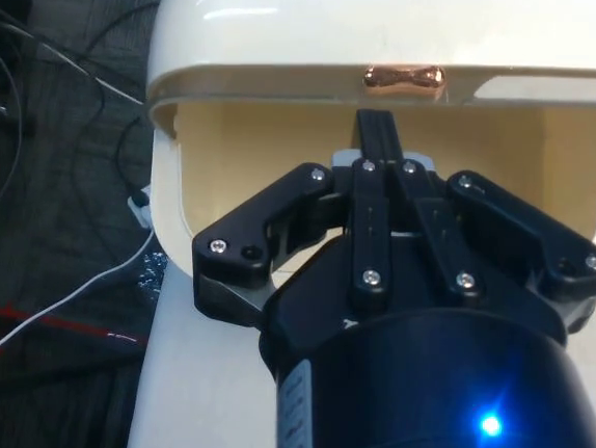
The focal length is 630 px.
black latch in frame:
N
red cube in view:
N
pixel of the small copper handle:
(403,77)
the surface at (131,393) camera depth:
54.1 inches
